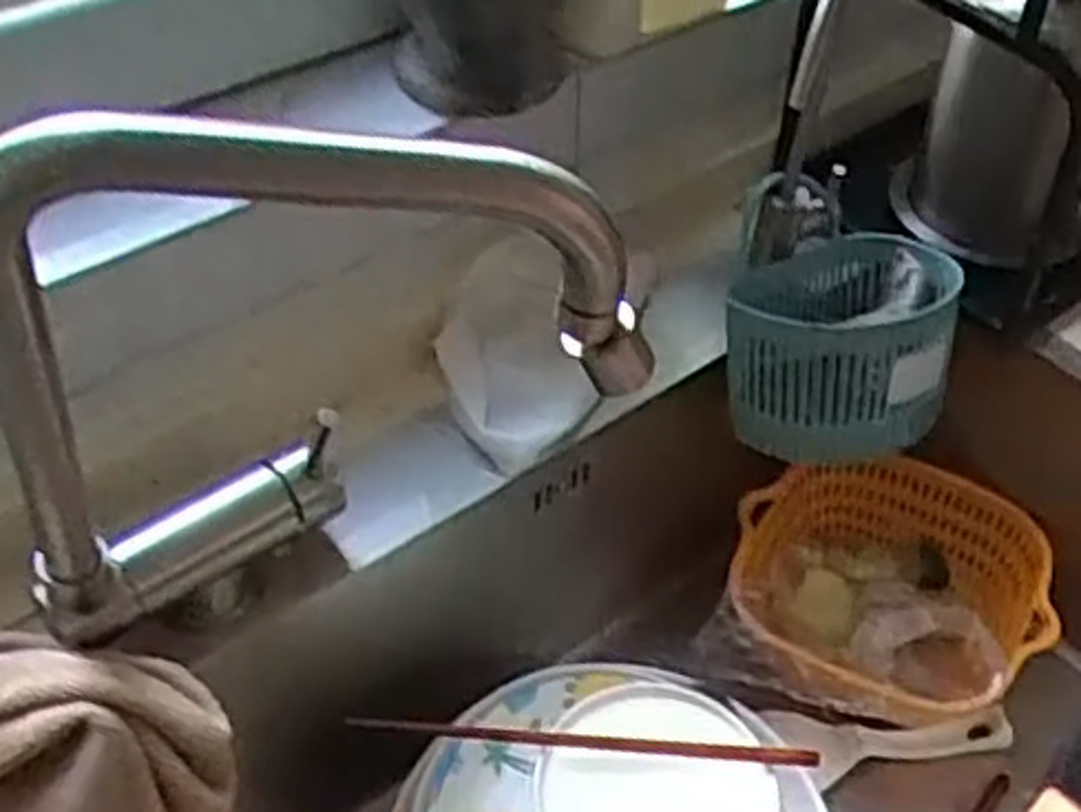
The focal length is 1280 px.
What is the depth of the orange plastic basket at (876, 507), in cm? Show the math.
Edge pixels: (726, 588), (1052, 588)
True span ≈ 22.4 cm
Apparent span = 1052 - 726 = 326 px
Distance from the camera = focal length * true span / apparent span = 1280 * 22.4 / 326 = 88.0 cm
